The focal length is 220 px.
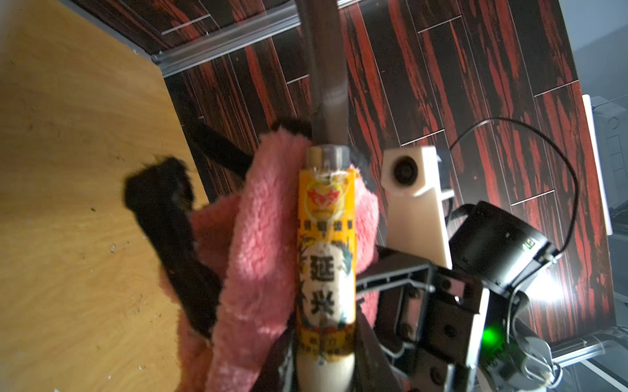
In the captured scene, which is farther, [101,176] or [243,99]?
[243,99]

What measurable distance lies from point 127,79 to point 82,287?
1.096 ft

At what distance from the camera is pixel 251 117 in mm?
545

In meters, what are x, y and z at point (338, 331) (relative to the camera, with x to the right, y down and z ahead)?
(0.005, 0.035, 0.062)

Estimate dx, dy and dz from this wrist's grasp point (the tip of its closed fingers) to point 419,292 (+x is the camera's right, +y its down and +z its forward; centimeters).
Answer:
(6.2, 0.6, 4.5)

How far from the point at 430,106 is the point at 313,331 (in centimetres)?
60.7

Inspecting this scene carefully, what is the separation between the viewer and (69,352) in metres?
0.208

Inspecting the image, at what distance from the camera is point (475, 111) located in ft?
1.788

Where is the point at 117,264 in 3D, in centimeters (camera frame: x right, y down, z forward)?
(-25.6, 7.7, 27.5)

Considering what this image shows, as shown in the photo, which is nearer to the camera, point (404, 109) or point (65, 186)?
point (65, 186)

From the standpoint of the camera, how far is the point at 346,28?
530 mm

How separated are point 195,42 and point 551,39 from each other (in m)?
0.841

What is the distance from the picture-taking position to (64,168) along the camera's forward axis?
252 millimetres

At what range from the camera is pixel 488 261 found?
0.633ft

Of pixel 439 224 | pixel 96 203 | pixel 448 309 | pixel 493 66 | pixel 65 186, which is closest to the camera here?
pixel 448 309

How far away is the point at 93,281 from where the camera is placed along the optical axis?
0.804ft

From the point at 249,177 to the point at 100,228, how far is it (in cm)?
31.9

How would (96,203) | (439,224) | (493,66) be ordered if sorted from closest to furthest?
1. (439,224)
2. (96,203)
3. (493,66)

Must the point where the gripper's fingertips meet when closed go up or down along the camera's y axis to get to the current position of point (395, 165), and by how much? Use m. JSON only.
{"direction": "up", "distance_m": 0.073}

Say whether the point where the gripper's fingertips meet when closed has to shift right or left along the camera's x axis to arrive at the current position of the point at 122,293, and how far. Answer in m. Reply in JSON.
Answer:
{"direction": "left", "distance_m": 0.246}

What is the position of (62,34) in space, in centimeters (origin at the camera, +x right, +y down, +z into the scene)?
(-35.3, -21.0, 30.0)

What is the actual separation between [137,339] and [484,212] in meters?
0.412

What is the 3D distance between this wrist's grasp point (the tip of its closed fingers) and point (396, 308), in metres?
0.068

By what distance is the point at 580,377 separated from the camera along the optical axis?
2.033ft

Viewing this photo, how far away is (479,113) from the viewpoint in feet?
1.789

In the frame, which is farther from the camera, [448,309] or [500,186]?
[500,186]

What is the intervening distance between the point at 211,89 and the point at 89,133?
0.298 m
